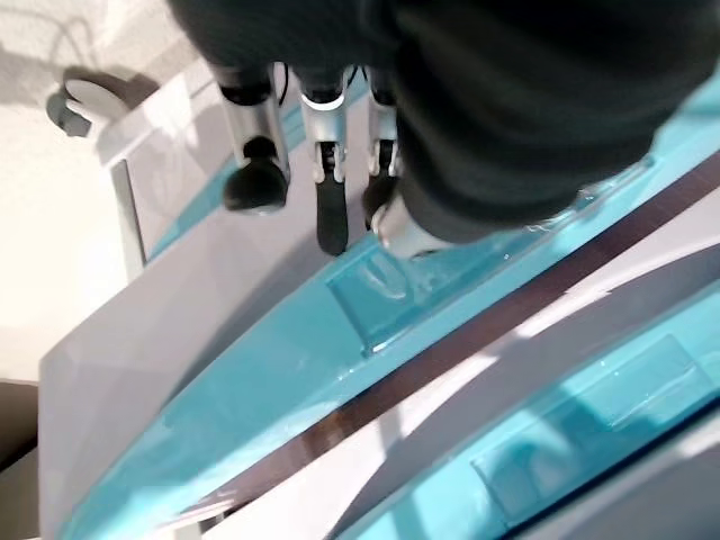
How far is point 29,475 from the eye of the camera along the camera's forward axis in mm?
1009

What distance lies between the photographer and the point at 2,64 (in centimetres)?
42.5

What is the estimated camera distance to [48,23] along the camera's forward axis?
0.419 m

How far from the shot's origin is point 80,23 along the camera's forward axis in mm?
432

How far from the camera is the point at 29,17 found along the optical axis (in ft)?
1.339
